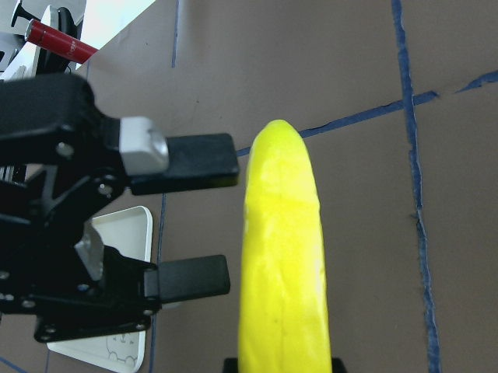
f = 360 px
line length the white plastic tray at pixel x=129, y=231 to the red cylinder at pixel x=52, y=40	71.0 centimeters.
